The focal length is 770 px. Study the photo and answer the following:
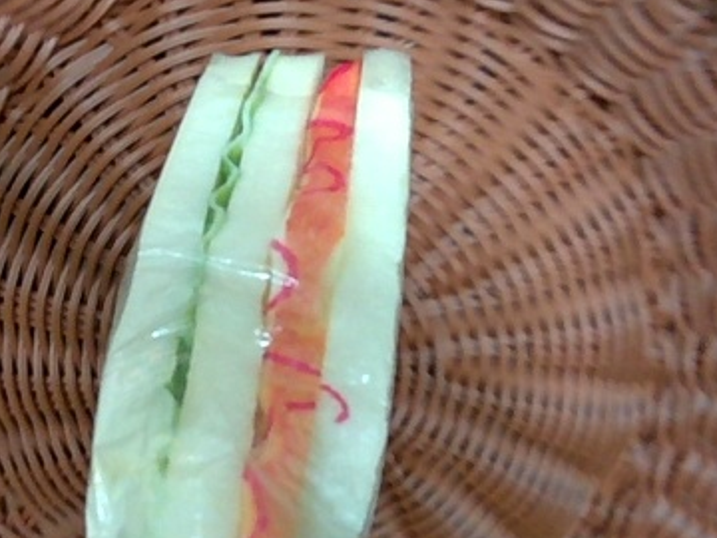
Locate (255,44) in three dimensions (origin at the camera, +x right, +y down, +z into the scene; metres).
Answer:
(-0.028, -0.061, 0.212)

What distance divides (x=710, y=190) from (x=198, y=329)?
14.5 centimetres

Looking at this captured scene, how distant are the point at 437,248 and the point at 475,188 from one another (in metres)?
0.020

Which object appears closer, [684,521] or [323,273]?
[323,273]

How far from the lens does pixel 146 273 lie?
0.484 feet

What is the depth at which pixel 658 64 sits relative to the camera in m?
0.201

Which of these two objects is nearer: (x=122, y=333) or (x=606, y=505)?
(x=122, y=333)

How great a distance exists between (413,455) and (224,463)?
0.394 feet

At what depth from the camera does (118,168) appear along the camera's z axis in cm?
21.5

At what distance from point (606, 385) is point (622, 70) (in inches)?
3.56

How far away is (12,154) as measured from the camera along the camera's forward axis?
0.215m

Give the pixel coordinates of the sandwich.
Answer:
[265, 399]

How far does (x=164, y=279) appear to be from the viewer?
147 millimetres

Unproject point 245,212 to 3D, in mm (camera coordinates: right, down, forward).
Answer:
(-23, -11, 155)

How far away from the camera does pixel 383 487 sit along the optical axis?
0.785ft

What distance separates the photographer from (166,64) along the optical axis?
8.32 inches

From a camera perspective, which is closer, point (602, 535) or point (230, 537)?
point (230, 537)

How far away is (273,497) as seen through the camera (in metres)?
0.126
